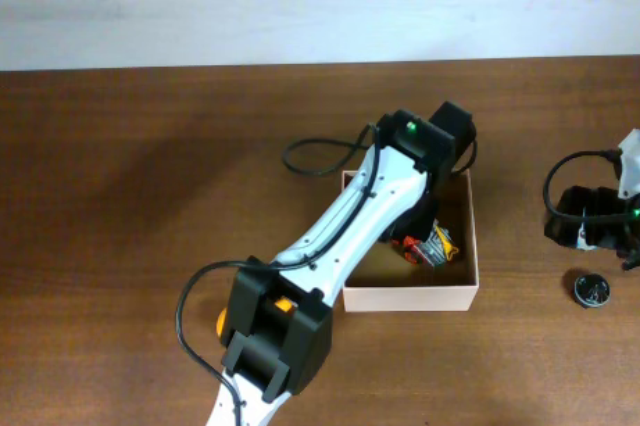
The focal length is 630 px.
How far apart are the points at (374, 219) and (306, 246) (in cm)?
6.9
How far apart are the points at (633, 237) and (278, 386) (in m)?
0.391
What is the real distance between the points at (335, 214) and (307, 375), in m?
0.152
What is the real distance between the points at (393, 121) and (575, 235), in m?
0.236
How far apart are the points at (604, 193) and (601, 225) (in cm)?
3.5
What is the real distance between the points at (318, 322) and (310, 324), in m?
0.008
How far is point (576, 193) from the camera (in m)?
0.693
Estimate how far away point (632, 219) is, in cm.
65.0
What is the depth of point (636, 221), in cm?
64.5
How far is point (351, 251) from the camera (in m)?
0.577
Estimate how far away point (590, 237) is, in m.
0.674
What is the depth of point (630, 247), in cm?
67.5
